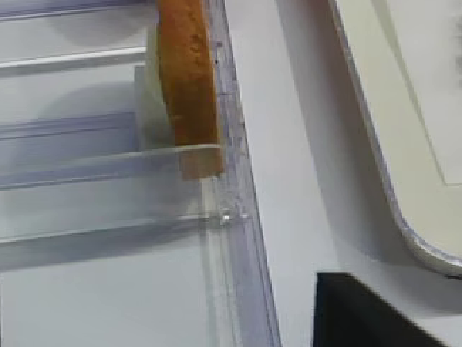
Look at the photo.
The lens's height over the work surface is 27.7 cm.
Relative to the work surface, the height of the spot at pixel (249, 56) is 0.0 cm.
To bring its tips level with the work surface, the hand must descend 16.1 cm.
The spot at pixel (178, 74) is 8.6 cm above the work surface.
